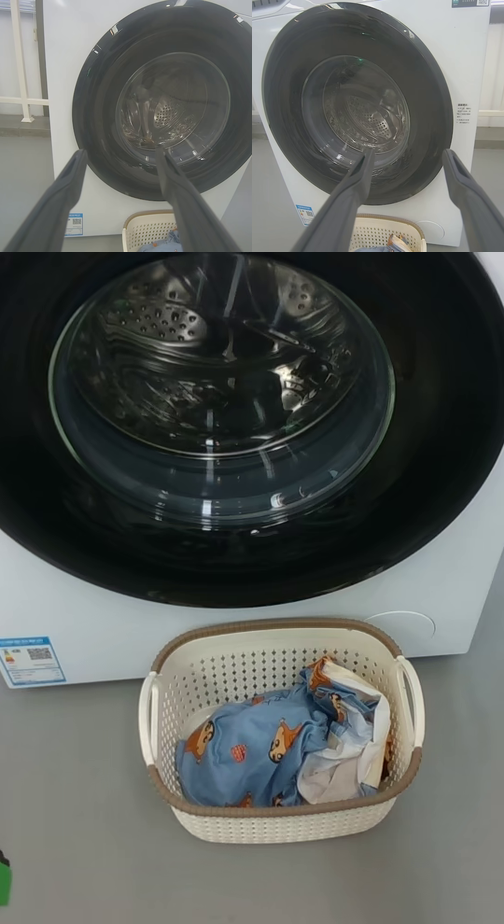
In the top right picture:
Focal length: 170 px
Is the surface at (279, 206) more in the foreground than the surface at (276, 127)? Answer yes or no.
no
Which is nearer to the camera, would you say: the surface at (305, 181) or the door at pixel (285, 105)?
It's the door at pixel (285, 105).
Estimate, in the real 3D scene, the distance from the door at pixel (285, 105) to the surface at (337, 66). Round it.
That's roughly 17 cm.
Which is closer: the surface at (328, 140), the surface at (471, 96)?
the surface at (471, 96)
What's the difference between how far the surface at (300, 192) is and how far the surface at (337, 66) is from the camera? Round it.
Estimated 19 cm.
